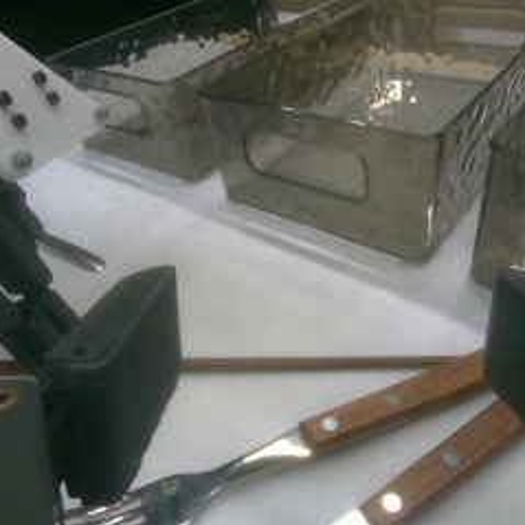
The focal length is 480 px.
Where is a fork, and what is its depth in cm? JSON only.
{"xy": [165, 504], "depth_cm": 17.5}
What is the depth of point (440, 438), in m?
0.19
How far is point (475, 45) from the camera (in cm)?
42.1
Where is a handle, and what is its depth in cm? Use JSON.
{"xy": [453, 381], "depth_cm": 19.2}
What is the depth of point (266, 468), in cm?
17.9
